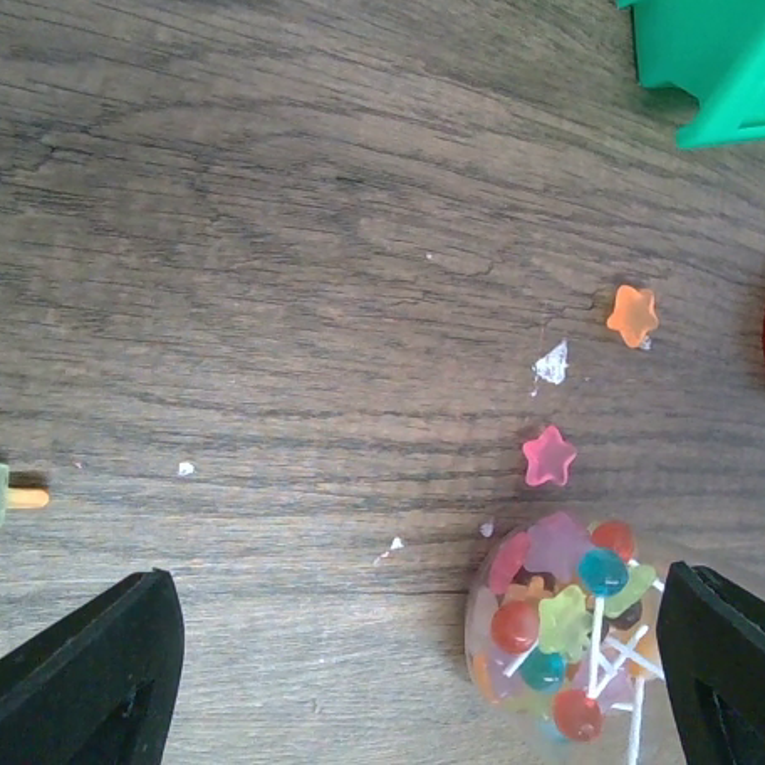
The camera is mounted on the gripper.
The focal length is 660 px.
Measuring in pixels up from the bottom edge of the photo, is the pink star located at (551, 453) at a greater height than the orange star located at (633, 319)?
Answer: no
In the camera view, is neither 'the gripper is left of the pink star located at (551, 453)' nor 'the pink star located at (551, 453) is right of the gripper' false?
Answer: yes
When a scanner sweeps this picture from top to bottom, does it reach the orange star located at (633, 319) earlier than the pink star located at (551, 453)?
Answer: yes
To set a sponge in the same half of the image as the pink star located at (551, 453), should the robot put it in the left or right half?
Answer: right
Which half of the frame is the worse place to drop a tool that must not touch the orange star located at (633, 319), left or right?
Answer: right
